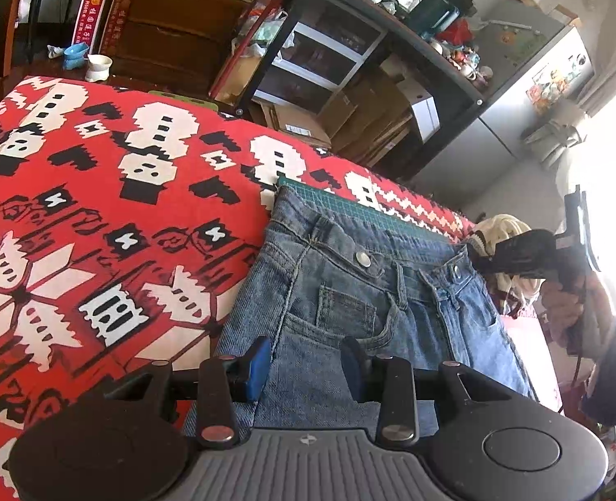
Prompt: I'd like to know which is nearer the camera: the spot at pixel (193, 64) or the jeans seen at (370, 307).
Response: The jeans seen at (370, 307).

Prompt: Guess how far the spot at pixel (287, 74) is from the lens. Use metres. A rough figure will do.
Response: 1.37 m.

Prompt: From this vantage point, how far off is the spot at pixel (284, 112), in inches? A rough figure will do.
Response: 54 in.

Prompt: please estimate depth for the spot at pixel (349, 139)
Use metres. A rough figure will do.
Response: 1.47 m.

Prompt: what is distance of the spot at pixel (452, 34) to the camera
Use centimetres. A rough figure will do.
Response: 108 cm.

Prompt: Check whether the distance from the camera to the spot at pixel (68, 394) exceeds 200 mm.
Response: No.

